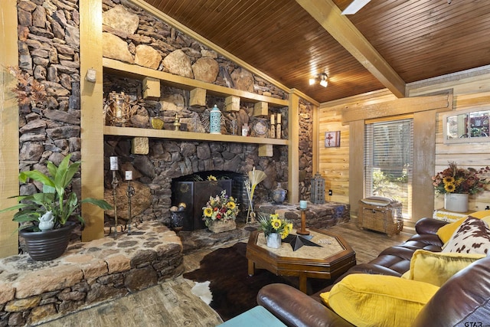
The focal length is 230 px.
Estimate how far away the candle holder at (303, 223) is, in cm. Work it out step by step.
Opposite edges: (303, 209), (303, 235)
Real size ≈ 29.7 cm
Size in the image = 235 − 209 = 26 px
Depth = focal length × real size / size in the image = 230 × 29.7 / 26 = 262.7 cm
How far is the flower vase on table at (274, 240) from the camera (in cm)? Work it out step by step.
Opposite edges: (273, 232), (273, 248)
Real size ≈ 15.3 cm
Size in the image = 248 − 232 = 16 px
Depth = focal length × real size / size in the image = 230 × 15.3 / 16 = 219.9 cm
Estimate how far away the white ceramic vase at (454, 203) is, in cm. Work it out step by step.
Opposite edges: (444, 203), (468, 202)
Real size ≈ 33.6 cm
Size in the image = √((468 − 444)² + (203 − 202)²) = 24 px
Depth = focal length × real size / size in the image = 230 × 33.6 / 24 = 322.0 cm
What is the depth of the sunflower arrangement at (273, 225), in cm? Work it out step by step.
Opposite edges: (260, 226), (292, 226)
Real size ≈ 31.5 cm
Size in the image = 292 − 260 = 32 px
Depth = focal length × real size / size in the image = 230 × 31.5 / 32 = 226.4 cm
